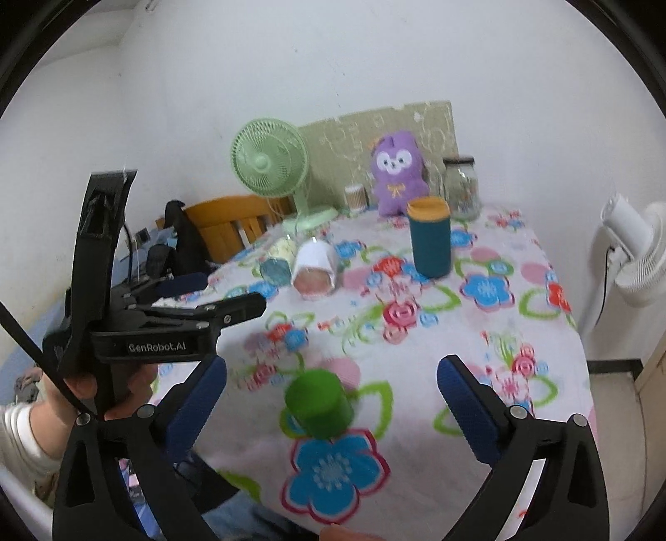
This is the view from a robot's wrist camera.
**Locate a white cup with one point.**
(x=311, y=266)

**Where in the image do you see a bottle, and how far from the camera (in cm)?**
(x=277, y=258), 42.2 cm

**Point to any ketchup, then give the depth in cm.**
Not found.

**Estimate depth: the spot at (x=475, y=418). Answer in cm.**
7.0

